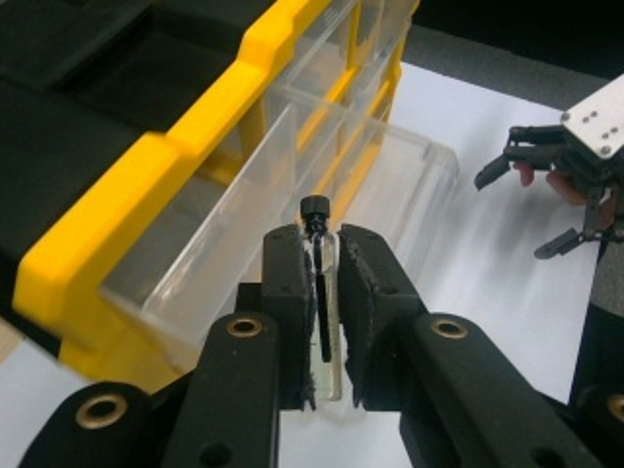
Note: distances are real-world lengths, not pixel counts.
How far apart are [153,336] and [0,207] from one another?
6.5cm

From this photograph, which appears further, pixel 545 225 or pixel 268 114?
pixel 545 225

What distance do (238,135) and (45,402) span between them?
0.345 meters

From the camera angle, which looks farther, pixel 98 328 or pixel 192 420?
pixel 98 328

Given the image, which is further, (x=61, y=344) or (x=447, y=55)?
(x=447, y=55)

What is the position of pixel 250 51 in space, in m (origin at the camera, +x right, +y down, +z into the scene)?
(-0.025, -0.075, 0.173)

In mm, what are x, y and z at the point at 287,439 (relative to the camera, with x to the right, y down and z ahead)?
(-23, 189, 387)

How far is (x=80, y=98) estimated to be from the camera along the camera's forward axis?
6.38 inches

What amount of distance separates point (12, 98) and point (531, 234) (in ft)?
1.691

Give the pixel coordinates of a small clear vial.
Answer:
(320, 303)

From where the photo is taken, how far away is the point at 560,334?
44.9 centimetres

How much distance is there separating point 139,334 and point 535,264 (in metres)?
0.455

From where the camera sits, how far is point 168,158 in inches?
5.52

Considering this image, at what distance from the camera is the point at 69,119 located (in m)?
0.145

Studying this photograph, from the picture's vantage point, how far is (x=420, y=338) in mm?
69

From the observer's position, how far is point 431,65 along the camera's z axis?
1.534 metres

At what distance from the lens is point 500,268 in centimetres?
48.6

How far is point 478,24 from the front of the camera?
1516mm
